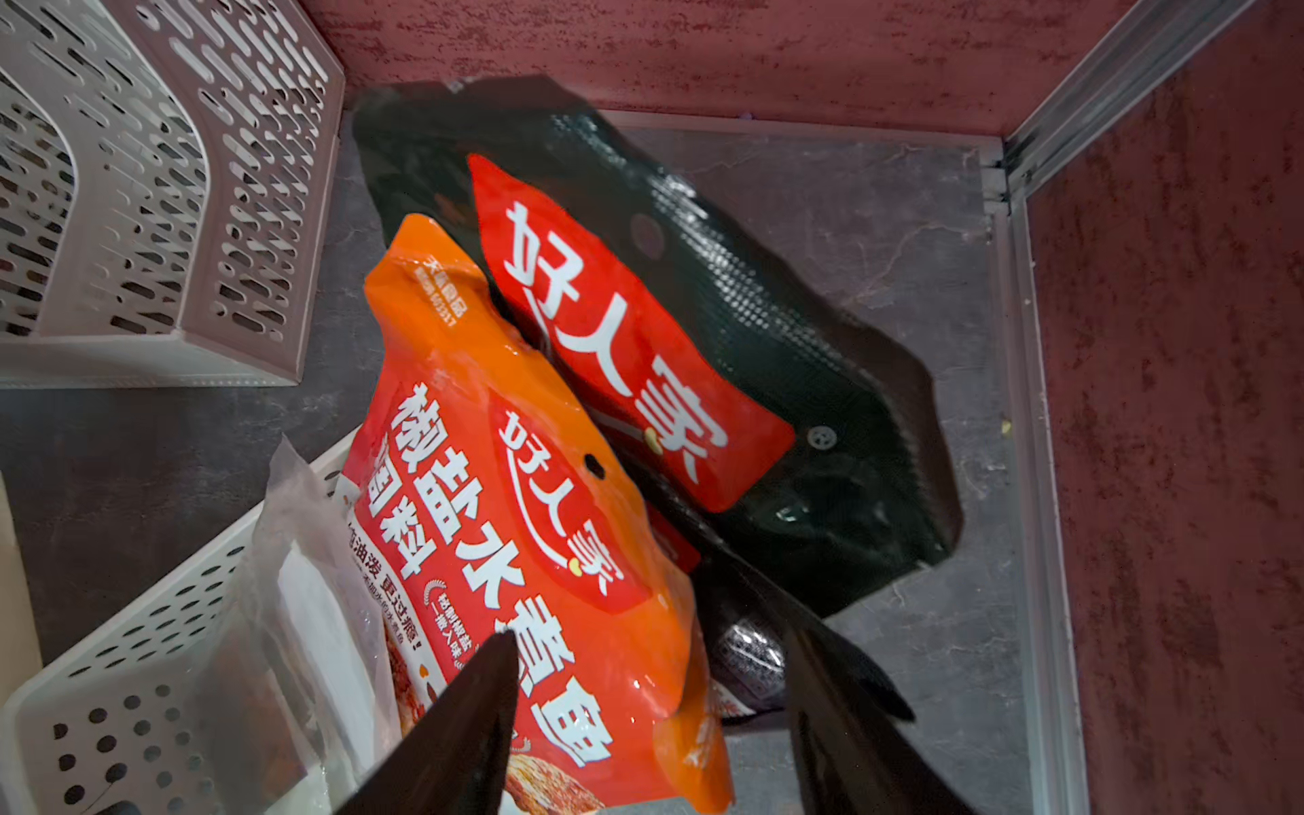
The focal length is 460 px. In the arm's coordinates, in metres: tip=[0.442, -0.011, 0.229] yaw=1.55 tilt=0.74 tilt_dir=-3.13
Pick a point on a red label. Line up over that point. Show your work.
Red label: pixel (639, 351)
Spot straight below the gripper: (656, 576)
Error right in the picture ≈ -0.002 m
Error up in the picture ≈ 0.064 m
Picture right, in the arm's axes = (cos(yaw), sin(yaw)) = (cos(1.55), sin(1.55)) = (0.021, 1.000)
Picture up, in the arm's axes = (-sin(yaw), cos(yaw)) = (-1.000, 0.021)
Move = error right * picture right + error up * picture up = -0.002 * (0.021, 1.000) + 0.064 * (-1.000, 0.021) = (-0.064, -0.001) m
Goal = tip + move = (0.442, -0.011) + (-0.064, -0.001) = (0.378, -0.012) m
Distance to move = sqrt((-0.064)^2 + (-0.001)^2) = 0.064 m
Lined up before moving (within 0.02 m)? 0.064 >= 0.02, so no
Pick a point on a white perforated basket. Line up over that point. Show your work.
White perforated basket: pixel (106, 670)
Spot straight below the gripper: (656, 576)
Error right in the picture ≈ -0.299 m
Error up in the picture ≈ -0.044 m
Picture right, in the arm's axes = (cos(yaw), sin(yaw)) = (cos(1.55), sin(1.55)) = (0.021, 1.000)
Picture up, in the arm's axes = (-sin(yaw), cos(yaw)) = (-1.000, 0.021)
Move = error right * picture right + error up * picture up = -0.299 * (0.021, 1.000) + (-0.044) * (-1.000, 0.021) = (0.038, -0.300) m
Goal = tip + move = (0.442, -0.011) + (0.038, -0.300) = (0.480, -0.311) m
Distance to move = sqrt(0.038^2 + (-0.300)^2) = 0.302 m
Lined up before moving (within 0.02 m)? 0.302 >= 0.02, so no
